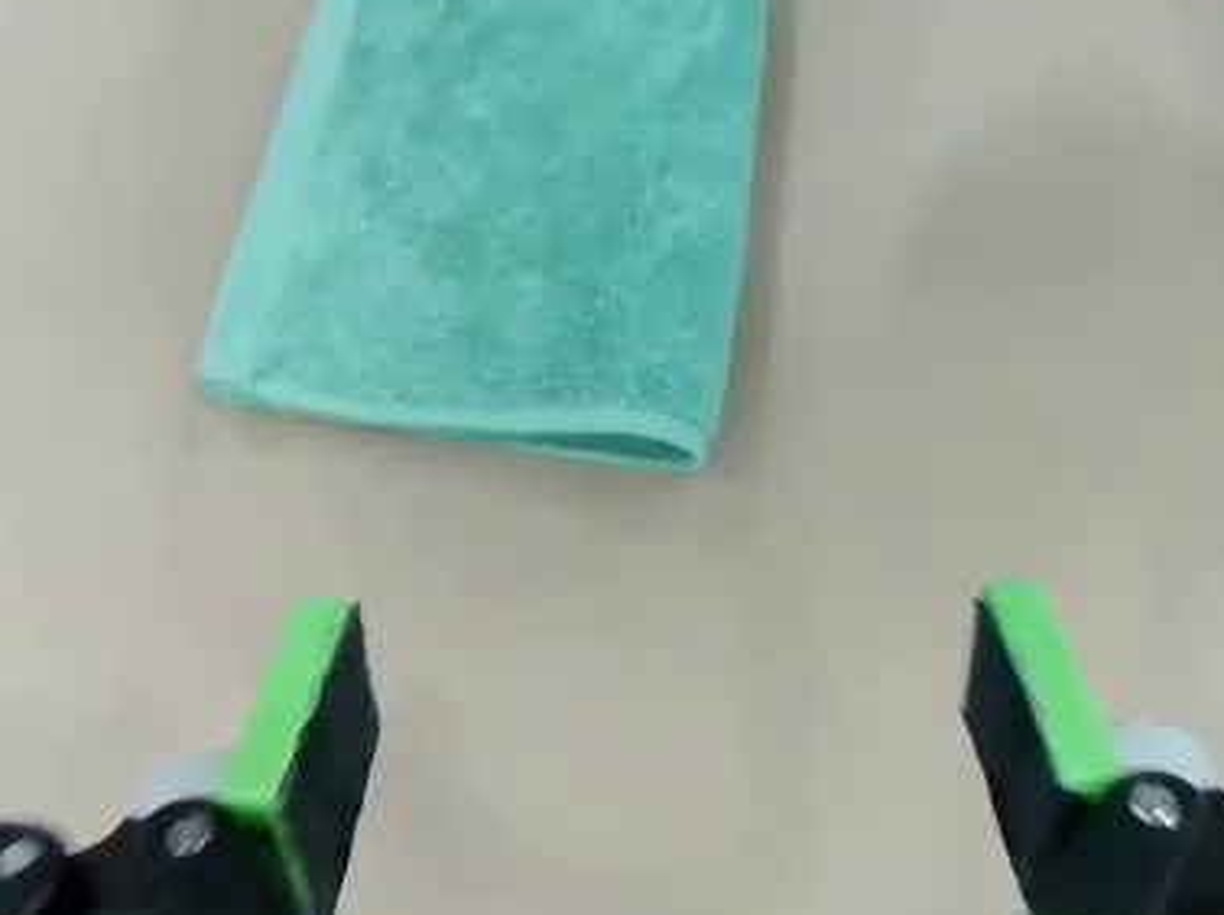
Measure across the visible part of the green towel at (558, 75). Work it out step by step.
Physical span ≈ 17.1 cm
Opposite edges: (310, 37), (759, 107)
Span in pixels = sqrt((759 - 310)^2 + (107 - 37)^2) = 454 px
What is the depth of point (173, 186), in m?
0.391
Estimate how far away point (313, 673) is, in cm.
12.2
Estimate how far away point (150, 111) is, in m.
0.404
